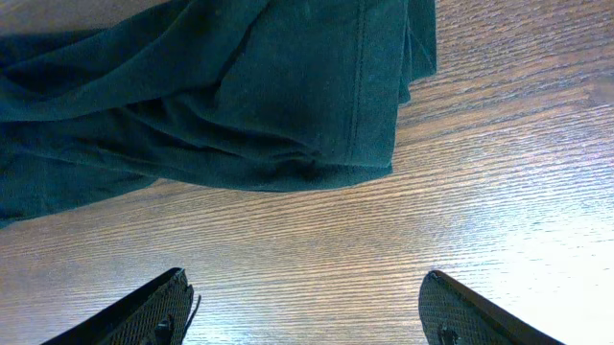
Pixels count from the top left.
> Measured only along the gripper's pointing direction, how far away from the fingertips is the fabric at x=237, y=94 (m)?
0.113 m ahead.
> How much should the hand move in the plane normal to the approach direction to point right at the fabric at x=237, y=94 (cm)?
The gripper should go 4.0 cm to the left and 3.7 cm up.
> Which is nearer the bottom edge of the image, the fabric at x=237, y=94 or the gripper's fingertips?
The gripper's fingertips are closer to the bottom edge than the fabric at x=237, y=94.
